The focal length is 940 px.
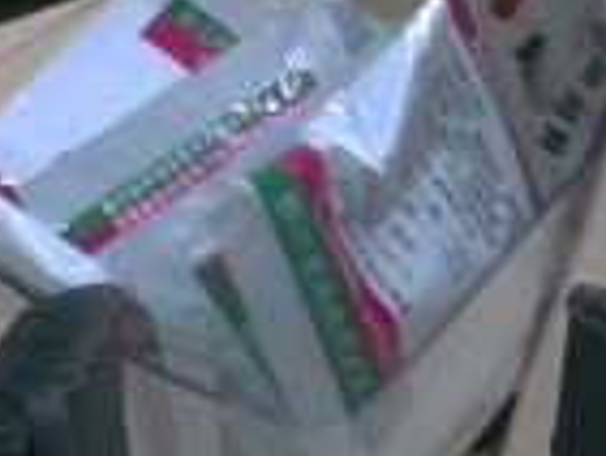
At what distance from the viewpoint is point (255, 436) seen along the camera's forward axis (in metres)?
0.145

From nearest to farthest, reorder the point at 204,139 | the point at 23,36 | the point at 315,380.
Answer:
the point at 315,380 < the point at 204,139 < the point at 23,36

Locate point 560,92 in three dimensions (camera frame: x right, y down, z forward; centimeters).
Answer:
(5.9, -3.1, 22.1)

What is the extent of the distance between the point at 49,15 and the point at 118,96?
0.407 meters

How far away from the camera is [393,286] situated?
0.505 ft

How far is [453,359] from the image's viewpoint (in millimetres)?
164

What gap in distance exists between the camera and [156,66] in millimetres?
203

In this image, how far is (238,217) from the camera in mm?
133

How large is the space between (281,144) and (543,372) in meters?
0.097

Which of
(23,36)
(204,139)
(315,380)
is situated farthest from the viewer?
(23,36)

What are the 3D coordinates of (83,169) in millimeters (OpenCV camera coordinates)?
(-38, -10, 160)

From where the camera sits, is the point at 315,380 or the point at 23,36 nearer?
the point at 315,380

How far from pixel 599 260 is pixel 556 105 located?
0.130 feet

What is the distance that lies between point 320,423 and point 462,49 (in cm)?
6.8

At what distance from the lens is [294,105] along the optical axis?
0.176 metres

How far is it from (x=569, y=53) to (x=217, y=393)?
0.127 m

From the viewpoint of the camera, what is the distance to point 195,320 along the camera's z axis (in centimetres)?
14.0

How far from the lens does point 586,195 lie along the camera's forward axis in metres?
0.176

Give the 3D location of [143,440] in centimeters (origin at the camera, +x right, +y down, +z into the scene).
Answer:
(-2.9, 3.9, 16.9)

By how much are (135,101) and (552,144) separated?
0.096 metres

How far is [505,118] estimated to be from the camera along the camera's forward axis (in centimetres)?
17.3

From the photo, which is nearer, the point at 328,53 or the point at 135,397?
the point at 135,397

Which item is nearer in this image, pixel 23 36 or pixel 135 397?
pixel 135 397
